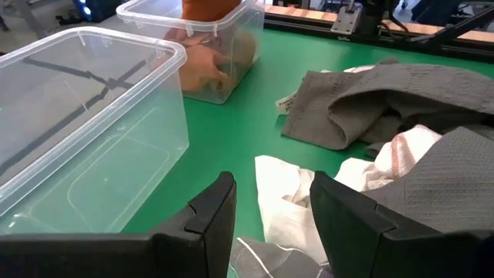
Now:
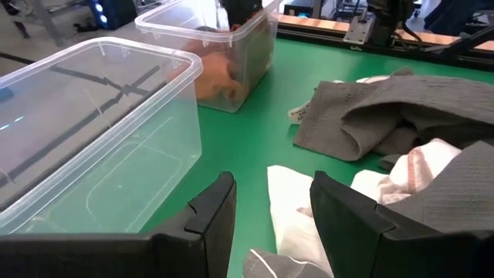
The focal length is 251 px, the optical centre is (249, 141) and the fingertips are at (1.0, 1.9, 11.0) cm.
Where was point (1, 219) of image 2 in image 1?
out of view
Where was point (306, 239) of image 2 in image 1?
[292, 226]
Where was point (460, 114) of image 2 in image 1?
[442, 100]
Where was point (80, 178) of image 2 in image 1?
[60, 170]
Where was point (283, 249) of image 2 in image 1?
[270, 236]
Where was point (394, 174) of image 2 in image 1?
[379, 160]
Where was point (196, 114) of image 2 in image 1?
[182, 105]
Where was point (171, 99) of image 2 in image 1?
[155, 88]
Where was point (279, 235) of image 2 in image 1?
[266, 223]
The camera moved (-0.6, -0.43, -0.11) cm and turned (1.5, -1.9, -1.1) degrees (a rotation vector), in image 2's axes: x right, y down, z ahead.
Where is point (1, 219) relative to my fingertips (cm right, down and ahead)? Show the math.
Same point in image 1: out of view, so can't triangulate
Depth ≈ 15.3 cm
Right of the camera ≈ -15.3 cm
Down from the camera ≈ 4.8 cm
Offset = (right, down, depth) − fingertips = (-15.3, 4.8, 15.3) − (1.0, 1.9, 11.0) = (-16.3, 2.9, 4.3) cm
Between the fingers? no
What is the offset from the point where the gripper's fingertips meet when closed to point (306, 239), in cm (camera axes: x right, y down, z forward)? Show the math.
Same point in image 1: (292, 226)
Lens distortion: small
Without the rotation = (292, 226) rotated by (-1.5, 1.9, 1.1) degrees = (299, 235)
Parallax in x = 299 − 306 = -7 px, too small to triangulate
Depth ≈ 22.2 cm
Right of the camera = (x − centre x) × depth ÷ focal length = (306 − 249) × 22.2 ÷ 251 = 5.0 cm
Down from the camera = (y − centre y) × depth ÷ focal length = (239 − 141) × 22.2 ÷ 251 = 8.7 cm
Offset = (right, down, depth) − fingertips = (5.0, 8.7, 22.2) − (1.0, 1.9, 11.0) = (4.0, 6.8, 11.2) cm
Between the fingers? no
